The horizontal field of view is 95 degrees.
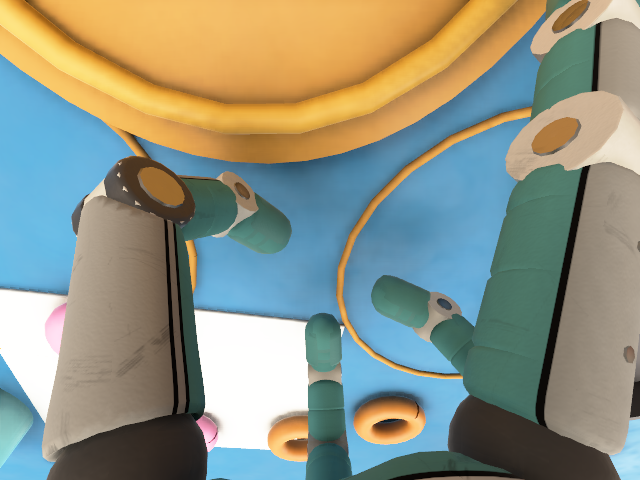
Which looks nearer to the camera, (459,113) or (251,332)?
(459,113)

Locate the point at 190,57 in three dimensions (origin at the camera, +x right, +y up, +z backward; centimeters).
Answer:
(-4.1, 5.8, -9.4)

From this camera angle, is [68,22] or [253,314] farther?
[253,314]

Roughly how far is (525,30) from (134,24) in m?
0.123

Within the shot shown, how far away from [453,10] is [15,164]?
182 mm

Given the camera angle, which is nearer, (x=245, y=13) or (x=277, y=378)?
(x=245, y=13)

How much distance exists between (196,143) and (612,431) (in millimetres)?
126

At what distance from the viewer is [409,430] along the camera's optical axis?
0.243 metres

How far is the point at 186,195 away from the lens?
2.74 inches

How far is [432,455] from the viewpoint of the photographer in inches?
1.40

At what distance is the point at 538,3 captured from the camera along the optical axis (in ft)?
0.298

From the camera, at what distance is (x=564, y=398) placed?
0.035 metres

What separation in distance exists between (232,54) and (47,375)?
9.94 inches

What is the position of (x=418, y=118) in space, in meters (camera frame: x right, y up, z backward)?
(0.037, 0.045, -0.109)

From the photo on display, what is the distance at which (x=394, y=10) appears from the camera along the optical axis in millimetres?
89

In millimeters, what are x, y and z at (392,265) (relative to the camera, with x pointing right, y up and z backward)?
(41, -14, -165)

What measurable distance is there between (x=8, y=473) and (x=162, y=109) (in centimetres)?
43.7

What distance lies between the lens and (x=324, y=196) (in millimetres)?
141

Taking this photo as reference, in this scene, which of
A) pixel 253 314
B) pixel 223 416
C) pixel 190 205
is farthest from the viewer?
pixel 223 416

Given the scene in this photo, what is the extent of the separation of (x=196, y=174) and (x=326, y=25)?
0.081m

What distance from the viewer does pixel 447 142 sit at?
0.126 m

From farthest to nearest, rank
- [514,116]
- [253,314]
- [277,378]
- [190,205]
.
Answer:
[277,378] > [253,314] > [514,116] > [190,205]

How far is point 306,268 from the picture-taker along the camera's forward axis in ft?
0.541
